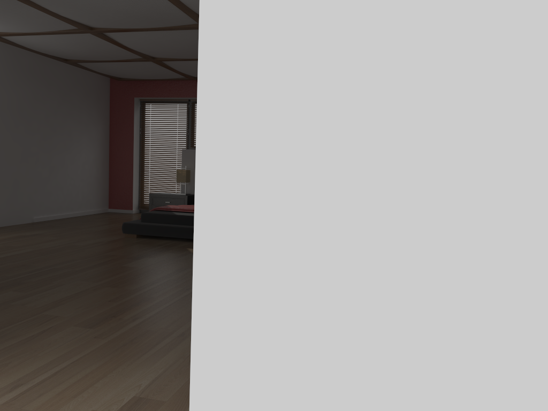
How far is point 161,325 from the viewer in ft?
9.05

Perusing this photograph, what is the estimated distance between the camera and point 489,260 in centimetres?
129

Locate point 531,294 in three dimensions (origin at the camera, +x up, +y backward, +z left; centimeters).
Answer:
(-24, -127, -69)

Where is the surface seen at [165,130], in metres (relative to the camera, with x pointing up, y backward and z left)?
(1.37, -8.63, 1.97)

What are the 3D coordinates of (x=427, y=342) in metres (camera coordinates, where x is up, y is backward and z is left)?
(-0.39, -1.35, -0.44)

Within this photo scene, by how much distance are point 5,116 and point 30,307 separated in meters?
4.39

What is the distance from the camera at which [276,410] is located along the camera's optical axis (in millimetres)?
1473

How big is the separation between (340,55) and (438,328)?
82 cm

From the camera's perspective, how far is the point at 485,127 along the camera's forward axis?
1273 millimetres

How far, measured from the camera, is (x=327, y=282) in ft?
4.62

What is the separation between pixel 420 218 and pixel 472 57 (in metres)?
0.45

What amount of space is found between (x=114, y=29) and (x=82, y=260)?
2.52 meters

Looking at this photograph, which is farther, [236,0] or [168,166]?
[168,166]

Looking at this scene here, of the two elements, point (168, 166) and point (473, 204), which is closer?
point (473, 204)

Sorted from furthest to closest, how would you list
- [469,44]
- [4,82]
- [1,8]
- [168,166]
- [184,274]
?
[168,166], [4,82], [1,8], [184,274], [469,44]

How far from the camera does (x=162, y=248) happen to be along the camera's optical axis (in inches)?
208

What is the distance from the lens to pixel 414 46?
1.30m

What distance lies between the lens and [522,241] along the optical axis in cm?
127

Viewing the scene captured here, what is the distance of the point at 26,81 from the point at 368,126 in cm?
673

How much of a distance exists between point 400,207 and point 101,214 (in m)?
7.75

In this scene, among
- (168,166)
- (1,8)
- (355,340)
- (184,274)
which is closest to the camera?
(355,340)

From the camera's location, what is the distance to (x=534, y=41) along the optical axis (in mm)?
1230

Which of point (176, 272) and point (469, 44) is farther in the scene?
point (176, 272)
